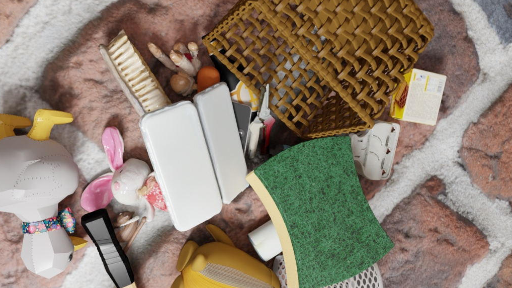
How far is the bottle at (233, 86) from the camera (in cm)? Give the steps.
Opposite edges: (209, 56), (256, 111)
Physical size ≈ 13.1 cm
Size in the image = √((256 - 209)² + (111 - 56)²) = 72 px
Focal length ≈ 460 px
Distance from the camera = focal length · physical size / size in the image = 460 · 13.1 / 72 = 83.7 cm
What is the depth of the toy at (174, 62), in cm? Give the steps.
Opposite edges: (148, 48), (198, 48)
Physical size ≈ 8.8 cm
Size in the image = 198 - 148 = 50 px
Distance from the camera = focal length · physical size / size in the image = 460 · 8.8 / 50 = 81.0 cm
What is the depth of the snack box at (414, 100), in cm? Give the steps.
Opposite edges: (423, 70), (411, 122)
Physical size ≈ 11.1 cm
Size in the image = √((423 - 411)² + (122 - 70)²) = 53 px
Distance from the camera = focal length · physical size / size in the image = 460 · 11.1 / 53 = 96.3 cm
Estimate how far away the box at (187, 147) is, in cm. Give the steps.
Opposite edges: (179, 101), (216, 215)
Physical size ≈ 19.8 cm
Size in the image = √((216 - 179)² + (215 - 101)²) = 120 px
Distance from the camera = focal length · physical size / size in the image = 460 · 19.8 / 120 = 75.9 cm
